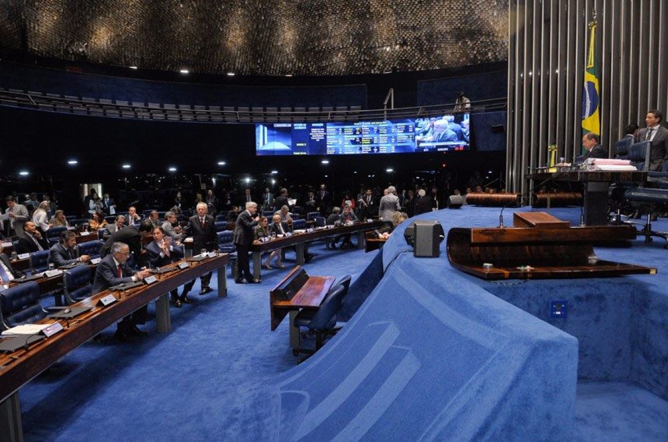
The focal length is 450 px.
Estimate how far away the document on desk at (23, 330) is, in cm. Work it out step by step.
Opposite edges: (2, 334), (51, 325)
Physical span ≈ 35.7 cm
Span in pixels = √((51 - 2)² + (334 - 325)²) = 50 px
Distance from the camera = focal length · physical span / span in pixels = 450 · 35.7 / 50 = 321.3 cm
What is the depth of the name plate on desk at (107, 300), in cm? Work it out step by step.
Opposite edges: (99, 304), (115, 296)
Physical span ≈ 16.2 cm
Span in pixels = √((115 - 99)² + (304 - 296)²) = 18 px
Distance from the camera = focal length · physical span / span in pixels = 450 · 16.2 / 18 = 405.0 cm
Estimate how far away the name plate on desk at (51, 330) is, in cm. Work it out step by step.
Opposite edges: (43, 334), (61, 324)
Physical span ≈ 14.5 cm
Span in pixels = √((61 - 43)² + (334 - 324)²) = 21 px
Distance from the camera = focal length · physical span / span in pixels = 450 · 14.5 / 21 = 310.7 cm
